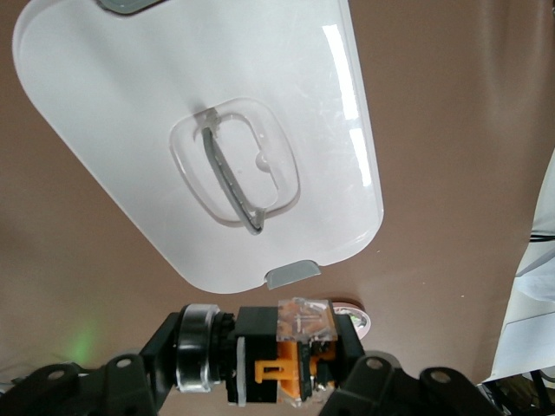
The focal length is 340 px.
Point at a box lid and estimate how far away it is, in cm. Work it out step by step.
Location: (129, 155)
Edge pixels: (68, 146), (374, 146)
Apparent size = 374 - 68 = 306 px
Physical size ~ 25.5 cm
Depth = focal length * physical size / apparent size = 340 * 25.5 / 306 = 28.3 cm
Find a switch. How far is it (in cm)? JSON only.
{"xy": [286, 367], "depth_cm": 12.9}
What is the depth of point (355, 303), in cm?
71.6
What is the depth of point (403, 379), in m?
0.110
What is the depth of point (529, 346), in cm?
96.3
